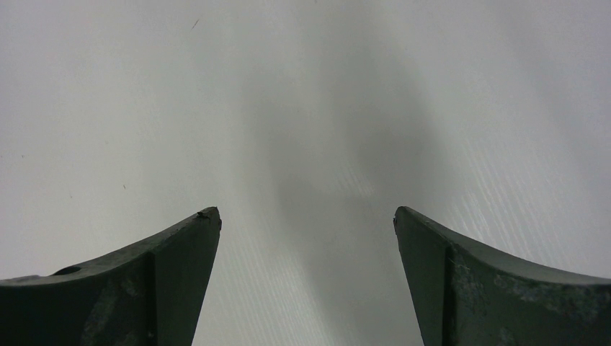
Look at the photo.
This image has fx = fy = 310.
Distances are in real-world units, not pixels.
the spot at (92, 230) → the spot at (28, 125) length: 0.14 m.
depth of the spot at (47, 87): 0.32 m.
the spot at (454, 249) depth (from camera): 0.09 m.
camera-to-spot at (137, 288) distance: 0.08 m.
